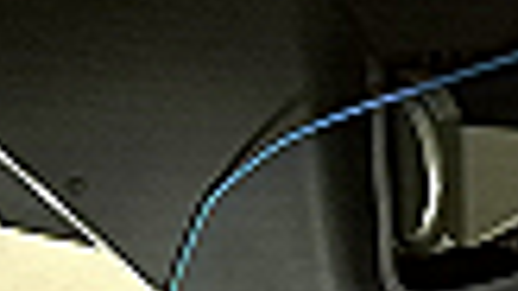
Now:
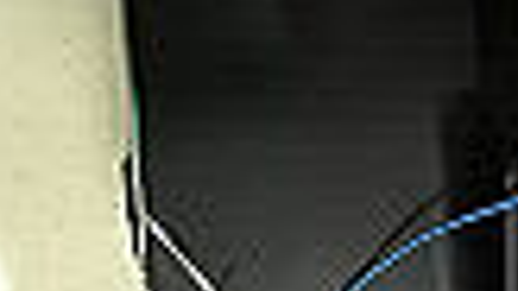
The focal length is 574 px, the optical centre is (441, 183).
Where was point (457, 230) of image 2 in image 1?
[325, 129]
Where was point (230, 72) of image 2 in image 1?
out of view
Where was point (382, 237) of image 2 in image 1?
[244, 138]
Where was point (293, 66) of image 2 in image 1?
out of view
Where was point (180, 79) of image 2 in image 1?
out of view
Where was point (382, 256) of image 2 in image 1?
[245, 159]
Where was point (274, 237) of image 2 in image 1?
[124, 142]
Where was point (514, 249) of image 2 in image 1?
[379, 145]
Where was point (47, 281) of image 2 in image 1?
out of view
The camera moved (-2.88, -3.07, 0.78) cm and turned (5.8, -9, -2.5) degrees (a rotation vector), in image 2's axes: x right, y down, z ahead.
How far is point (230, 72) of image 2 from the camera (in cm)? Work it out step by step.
Match in image 1: out of view, so can't triangulate
Depth by eye ≈ 36.8 cm
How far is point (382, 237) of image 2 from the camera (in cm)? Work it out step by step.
Match in image 1: (244, 138)
Lens distortion: small
With the camera's turn undone = (244, 138) rotated by (-5.8, 9, 2.5) degrees = (342, 191)
Disparity in y = 191 - 237 = -46 px
Pixels from centre = 191 - 183 = 8 px
Depth = (focal length × move down - pixels from centre × move ahead) / disparity = (574 × (-3.07) - 8 × 0.78) / (-46) = (-1762.18 - 6.24) / (-46) = -1768.42 / (-46) = 38.4 cm
